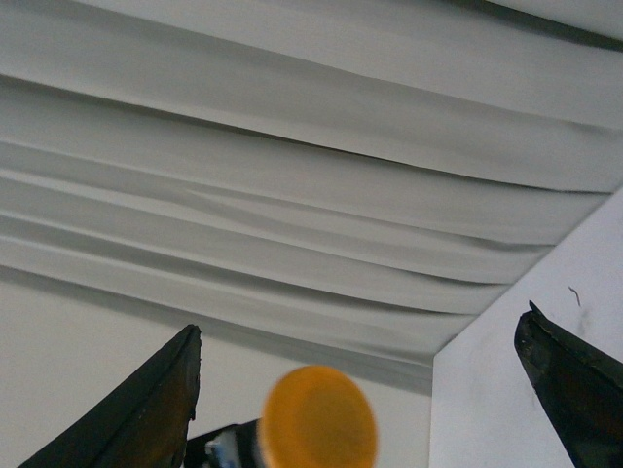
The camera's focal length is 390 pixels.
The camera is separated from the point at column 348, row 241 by fifty-eight centimetres.
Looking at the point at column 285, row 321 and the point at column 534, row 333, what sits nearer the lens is the point at column 534, row 333.
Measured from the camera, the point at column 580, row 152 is thirty-nine centimetres away.
